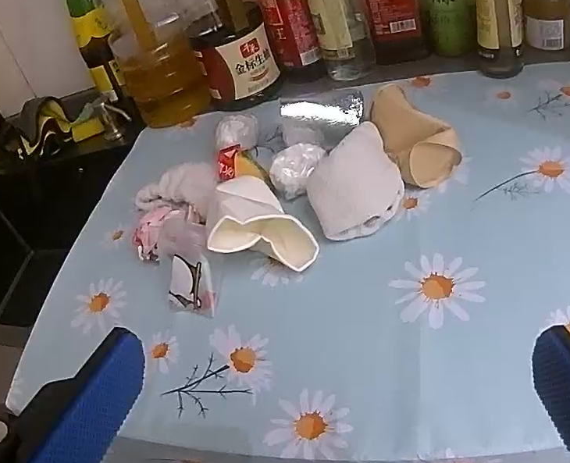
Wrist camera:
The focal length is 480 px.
What is the distance between the camera and the spot at pixel 28,67? (in m)
Answer:
0.733 metres.
Give the 3D distance separating the spot at pixel 285,258 and the spot at pixel 28,67. (in m)
Answer:
0.669 metres.
How far would I have to move to get from the spot at pixel 199,33 to the spot at pixel 216,377 in a straight line? (in m)
Answer:
0.403 metres.
Give the depth of the spot at pixel 199,33 relative to the camera. (in m)
Answer:
0.541 metres.
Which is farther from the spot the photo was taken from, the spot at pixel 11,360 or the spot at pixel 216,377?
Answer:
The spot at pixel 11,360.
Report the depth value at the spot at pixel 285,258. (in m)
Answer:
0.359 metres.
